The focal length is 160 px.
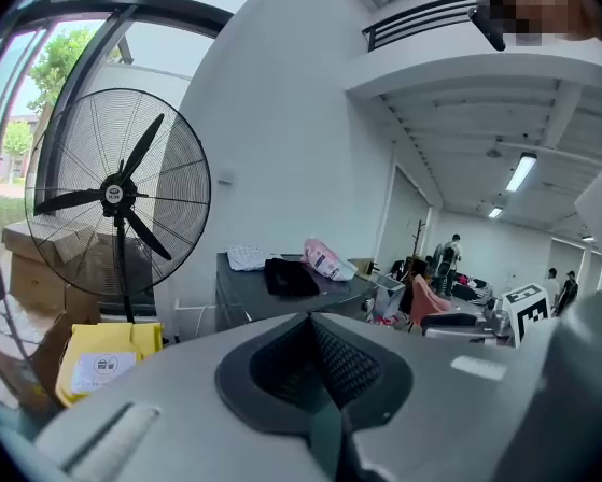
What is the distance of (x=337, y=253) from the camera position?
5.275 ft

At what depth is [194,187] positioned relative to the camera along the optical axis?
2.008 ft

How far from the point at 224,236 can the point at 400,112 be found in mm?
2351

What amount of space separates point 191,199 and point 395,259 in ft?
12.217

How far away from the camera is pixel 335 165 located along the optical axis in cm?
131.8

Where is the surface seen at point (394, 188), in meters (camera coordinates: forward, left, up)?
(2.431, -1.580, 0.883)

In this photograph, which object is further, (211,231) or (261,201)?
(261,201)

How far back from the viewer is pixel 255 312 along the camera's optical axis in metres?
0.359

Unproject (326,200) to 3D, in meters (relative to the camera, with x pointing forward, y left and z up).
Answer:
(1.358, -0.221, 0.348)

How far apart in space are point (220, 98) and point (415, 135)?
251.2 centimetres

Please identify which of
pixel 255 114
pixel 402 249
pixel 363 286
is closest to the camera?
pixel 363 286

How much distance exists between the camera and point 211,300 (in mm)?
968

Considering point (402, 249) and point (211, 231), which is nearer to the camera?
point (211, 231)

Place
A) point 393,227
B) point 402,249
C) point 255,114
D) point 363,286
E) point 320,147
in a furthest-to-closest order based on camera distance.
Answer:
point 402,249 → point 393,227 → point 320,147 → point 255,114 → point 363,286

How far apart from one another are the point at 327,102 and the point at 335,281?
1.402 metres

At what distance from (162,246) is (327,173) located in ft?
4.057

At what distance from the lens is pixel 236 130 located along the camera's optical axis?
816mm

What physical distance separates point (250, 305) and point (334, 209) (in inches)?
48.16

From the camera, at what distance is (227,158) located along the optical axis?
842mm

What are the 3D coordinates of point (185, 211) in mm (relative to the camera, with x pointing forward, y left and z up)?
(615, 498, 125)

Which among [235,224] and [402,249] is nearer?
[235,224]

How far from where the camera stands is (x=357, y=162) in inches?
58.29

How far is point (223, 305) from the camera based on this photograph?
0.565m
